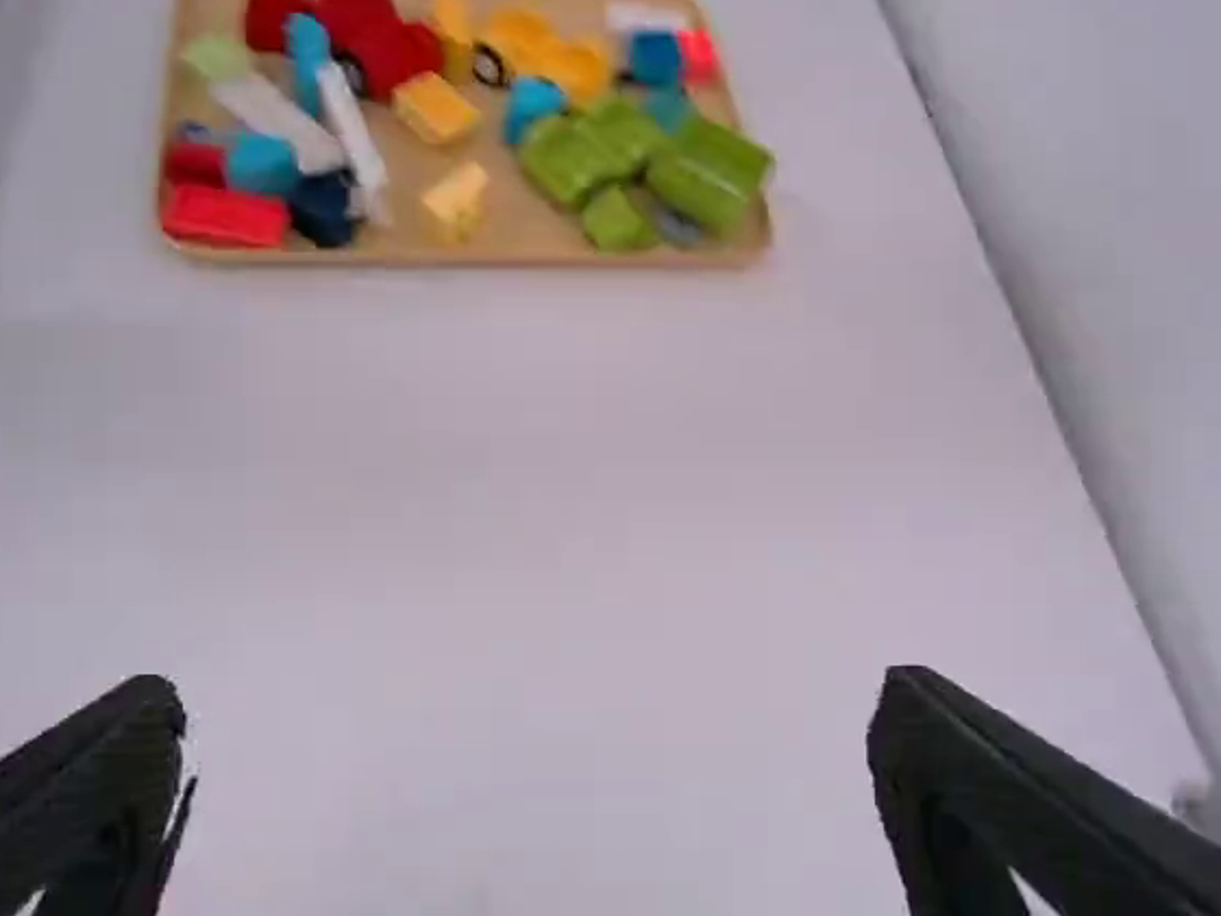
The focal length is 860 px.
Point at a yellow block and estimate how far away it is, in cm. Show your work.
Position in the image: (453, 201)
Opposite edges: (447, 175), (475, 231)
Size in pixels = sqrt((475 - 447)**2 + (231 - 175)**2) = 63 px
Real size ~ 3.6 cm
Distance from the camera = focal length * real size / size in pixels = 860 * 3.6 / 63 = 49.1 cm
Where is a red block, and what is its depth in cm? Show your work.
Position in the image: (199, 212)
Opposite edges: (164, 207), (286, 229)
Size in pixels = sqrt((286 - 164)**2 + (229 - 207)**2) = 124 px
Real size ~ 6.7 cm
Distance from the camera = focal length * real size / size in pixels = 860 * 6.7 / 124 = 46.5 cm
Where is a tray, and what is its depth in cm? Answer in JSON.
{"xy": [527, 231], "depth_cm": 52.8}
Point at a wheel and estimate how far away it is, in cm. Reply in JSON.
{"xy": [488, 68], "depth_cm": 58.2}
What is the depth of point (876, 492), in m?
0.484
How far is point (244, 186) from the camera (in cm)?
48.0
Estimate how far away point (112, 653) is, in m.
0.376
